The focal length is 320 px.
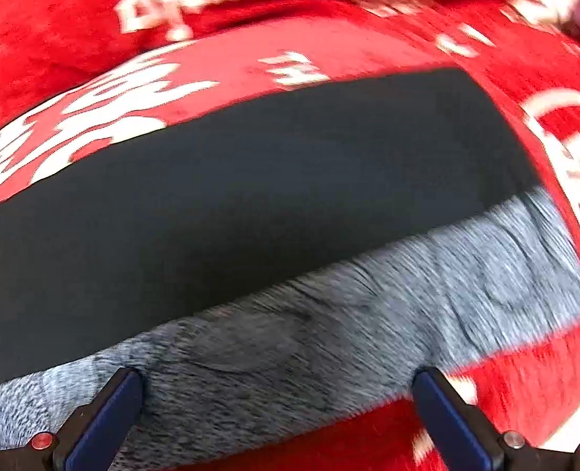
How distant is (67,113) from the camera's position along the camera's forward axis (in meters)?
0.286

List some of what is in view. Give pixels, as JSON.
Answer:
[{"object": "grey band", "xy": [338, 337]}]

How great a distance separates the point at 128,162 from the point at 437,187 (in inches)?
5.57

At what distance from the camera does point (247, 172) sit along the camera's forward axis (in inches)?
5.13

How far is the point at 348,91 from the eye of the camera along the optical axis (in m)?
0.147

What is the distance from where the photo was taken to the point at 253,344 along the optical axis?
10.3 centimetres

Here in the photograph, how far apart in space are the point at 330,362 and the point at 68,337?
4.17 inches

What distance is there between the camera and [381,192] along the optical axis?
122 mm

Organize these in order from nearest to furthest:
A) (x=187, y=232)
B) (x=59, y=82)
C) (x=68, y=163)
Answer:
(x=187, y=232)
(x=68, y=163)
(x=59, y=82)

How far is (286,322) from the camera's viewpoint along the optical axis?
0.346 feet

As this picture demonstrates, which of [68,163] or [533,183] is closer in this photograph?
[533,183]

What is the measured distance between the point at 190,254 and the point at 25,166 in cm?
25.7

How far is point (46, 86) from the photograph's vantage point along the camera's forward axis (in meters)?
0.328

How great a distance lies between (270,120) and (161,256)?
78mm

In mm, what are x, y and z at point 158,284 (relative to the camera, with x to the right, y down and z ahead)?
(-49, 17, 112)

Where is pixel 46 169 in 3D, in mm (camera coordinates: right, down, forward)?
(-199, -62, 208)

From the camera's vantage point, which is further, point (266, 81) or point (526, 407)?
point (266, 81)

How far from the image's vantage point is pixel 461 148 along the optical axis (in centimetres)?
12.8
